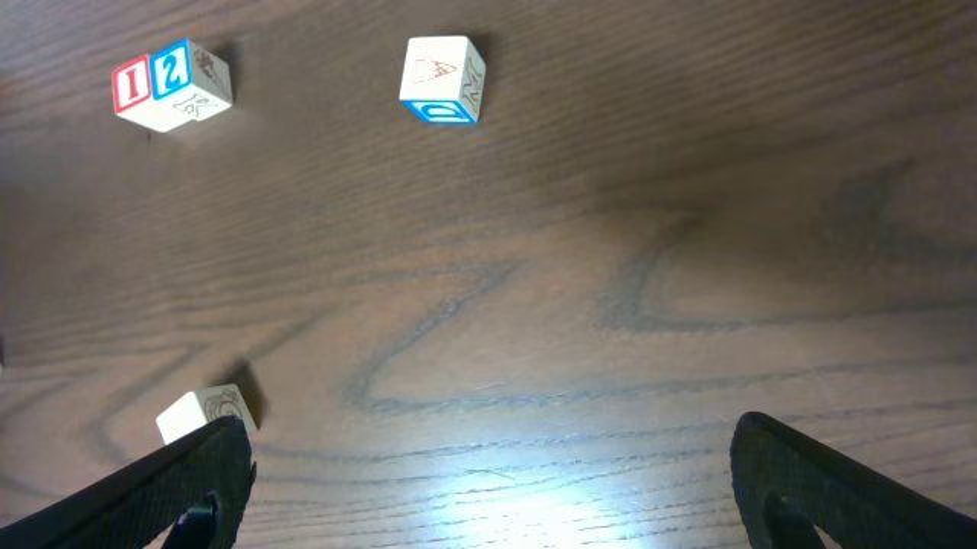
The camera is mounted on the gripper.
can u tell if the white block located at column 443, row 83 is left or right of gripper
left

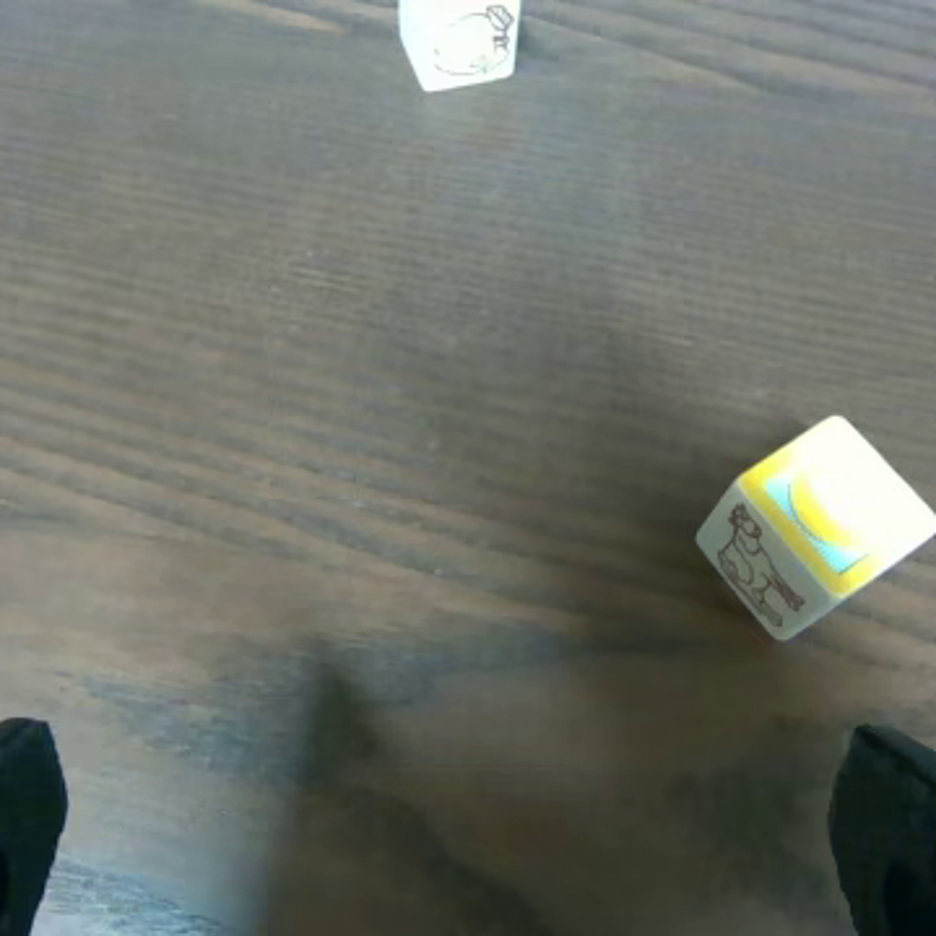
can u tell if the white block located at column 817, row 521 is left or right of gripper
right

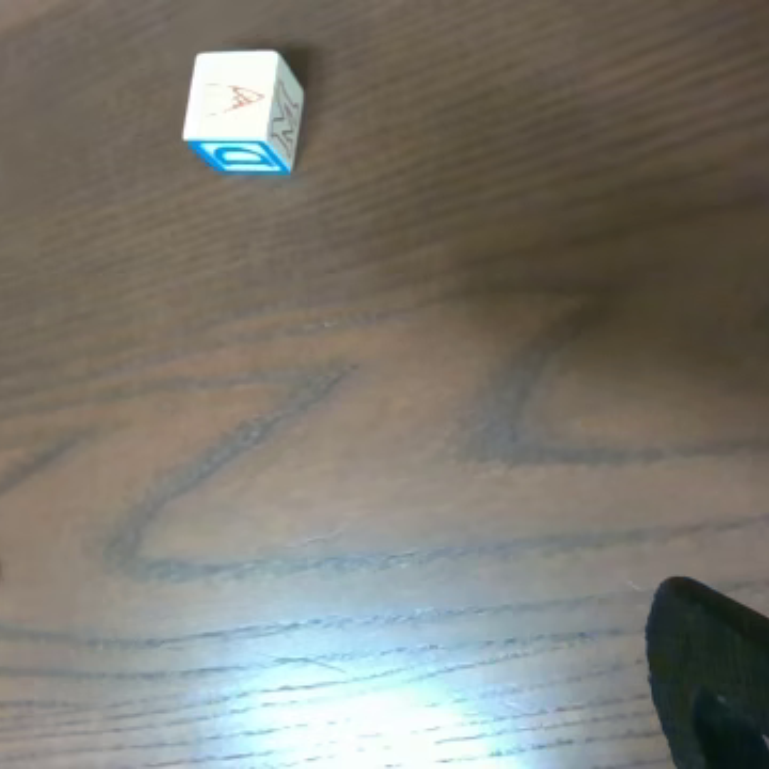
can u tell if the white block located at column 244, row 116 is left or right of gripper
left

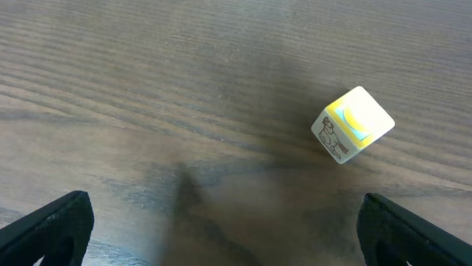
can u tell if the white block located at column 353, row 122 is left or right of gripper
right

